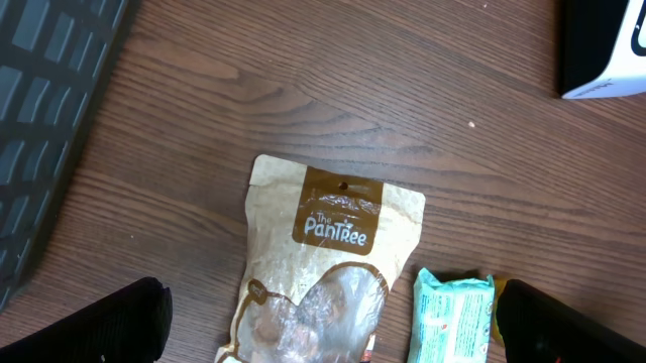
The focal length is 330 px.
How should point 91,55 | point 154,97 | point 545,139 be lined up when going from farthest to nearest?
point 545,139 > point 154,97 > point 91,55

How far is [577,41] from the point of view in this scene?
0.29 metres

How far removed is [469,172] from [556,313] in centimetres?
26.0

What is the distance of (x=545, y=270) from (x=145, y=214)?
38.8 cm

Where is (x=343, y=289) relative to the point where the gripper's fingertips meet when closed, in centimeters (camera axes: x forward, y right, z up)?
(18.1, 1.7, -5.7)

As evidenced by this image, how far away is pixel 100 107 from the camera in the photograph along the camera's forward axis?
269mm

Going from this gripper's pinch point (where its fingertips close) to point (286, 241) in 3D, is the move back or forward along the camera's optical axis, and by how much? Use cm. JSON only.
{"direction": "forward", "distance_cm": 16.8}

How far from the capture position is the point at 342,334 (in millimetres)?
282

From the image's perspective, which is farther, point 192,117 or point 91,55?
point 192,117

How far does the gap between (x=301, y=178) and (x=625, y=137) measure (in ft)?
1.10

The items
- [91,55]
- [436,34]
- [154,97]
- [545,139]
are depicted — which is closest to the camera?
[91,55]

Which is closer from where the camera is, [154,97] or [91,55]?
[91,55]

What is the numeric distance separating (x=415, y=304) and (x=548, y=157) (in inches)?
7.74

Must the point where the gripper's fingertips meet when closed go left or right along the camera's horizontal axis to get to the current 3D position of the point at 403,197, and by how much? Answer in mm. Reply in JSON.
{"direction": "right", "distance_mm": 72}

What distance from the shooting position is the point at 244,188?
11.33 inches

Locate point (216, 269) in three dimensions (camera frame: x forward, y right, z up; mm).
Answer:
(290, -96, -78)

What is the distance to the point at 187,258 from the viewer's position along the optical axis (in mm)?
286

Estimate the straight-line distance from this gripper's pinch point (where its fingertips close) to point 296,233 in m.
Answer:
0.17

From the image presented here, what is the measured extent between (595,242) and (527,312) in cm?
34.7

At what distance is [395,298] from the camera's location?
0.31 metres

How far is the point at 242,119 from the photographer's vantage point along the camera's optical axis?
28.4 cm

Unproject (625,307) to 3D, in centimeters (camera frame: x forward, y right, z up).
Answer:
(34.7, 32.1, -13.4)

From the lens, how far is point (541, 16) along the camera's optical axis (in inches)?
12.34

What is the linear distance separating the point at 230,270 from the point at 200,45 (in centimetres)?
19.6

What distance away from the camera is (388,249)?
11.21 inches

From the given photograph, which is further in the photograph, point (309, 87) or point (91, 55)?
point (309, 87)

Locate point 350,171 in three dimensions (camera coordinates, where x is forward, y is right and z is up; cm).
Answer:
(29.9, 2.4, 0.9)
